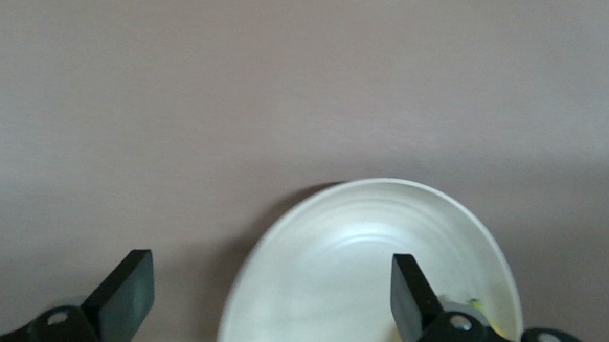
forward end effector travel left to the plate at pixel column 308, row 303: 0.079 metres
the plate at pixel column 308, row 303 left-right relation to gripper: right
